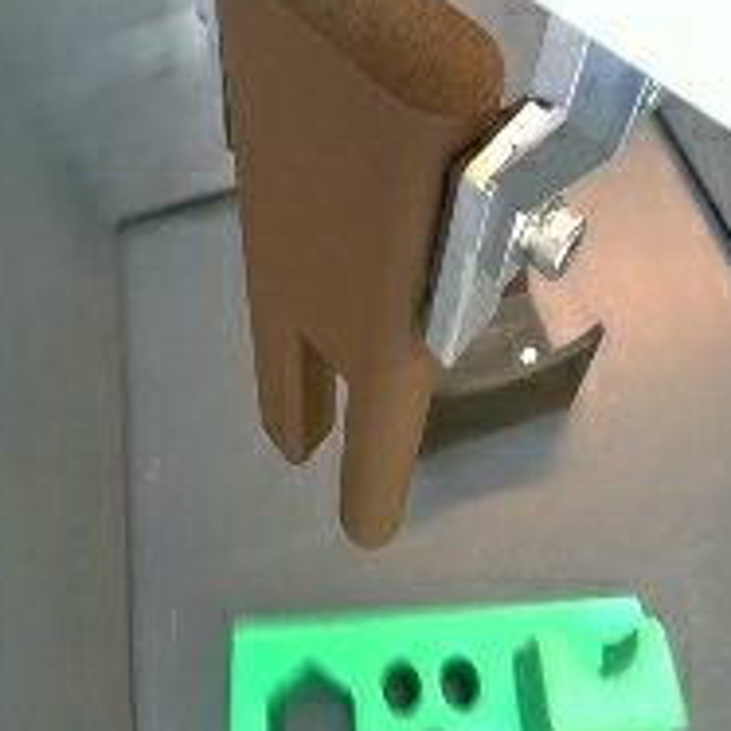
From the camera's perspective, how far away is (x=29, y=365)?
0.40 meters

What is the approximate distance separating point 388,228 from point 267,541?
32.5 centimetres

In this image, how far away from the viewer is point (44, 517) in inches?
14.56

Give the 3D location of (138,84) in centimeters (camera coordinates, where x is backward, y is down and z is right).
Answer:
(-50.4, -18.2, -19.5)

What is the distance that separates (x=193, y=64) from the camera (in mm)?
510

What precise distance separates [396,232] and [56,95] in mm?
482

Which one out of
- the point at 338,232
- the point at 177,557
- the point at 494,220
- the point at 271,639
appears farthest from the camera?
the point at 177,557

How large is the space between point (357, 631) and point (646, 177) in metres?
0.40

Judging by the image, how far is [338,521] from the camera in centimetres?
42.6

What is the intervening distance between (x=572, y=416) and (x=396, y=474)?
0.980ft

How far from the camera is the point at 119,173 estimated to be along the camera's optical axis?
513 millimetres

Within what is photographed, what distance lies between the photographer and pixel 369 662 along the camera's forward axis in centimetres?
34.5

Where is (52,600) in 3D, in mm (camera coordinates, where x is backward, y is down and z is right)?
(-356, 107, -189)

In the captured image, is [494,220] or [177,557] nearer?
[494,220]

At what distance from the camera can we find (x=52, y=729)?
1.081ft

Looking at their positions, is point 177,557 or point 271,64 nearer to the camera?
point 271,64

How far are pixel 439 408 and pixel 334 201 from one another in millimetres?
279

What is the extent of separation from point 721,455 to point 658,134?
23.6 cm

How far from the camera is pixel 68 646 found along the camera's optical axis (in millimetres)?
353

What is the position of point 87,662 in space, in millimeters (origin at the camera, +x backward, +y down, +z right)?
(-359, 135, -168)

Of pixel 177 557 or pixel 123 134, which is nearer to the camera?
pixel 177 557

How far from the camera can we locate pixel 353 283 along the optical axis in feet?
0.47

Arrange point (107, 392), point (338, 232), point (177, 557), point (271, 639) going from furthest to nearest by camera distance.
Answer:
1. point (107, 392)
2. point (177, 557)
3. point (271, 639)
4. point (338, 232)
